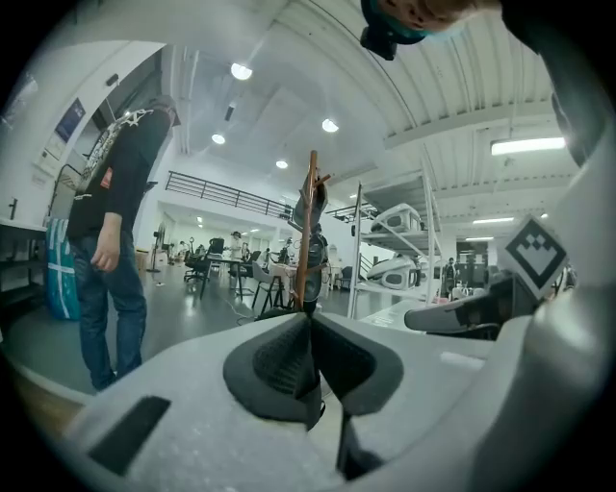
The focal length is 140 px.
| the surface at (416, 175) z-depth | 91.3 centimeters |
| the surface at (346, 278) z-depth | 466.4 centimeters |
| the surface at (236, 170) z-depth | 573.8 centimeters |
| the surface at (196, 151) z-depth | 456.9 centimeters |
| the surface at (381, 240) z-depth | 130.6 centimeters |
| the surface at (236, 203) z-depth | 586.3 centimeters |
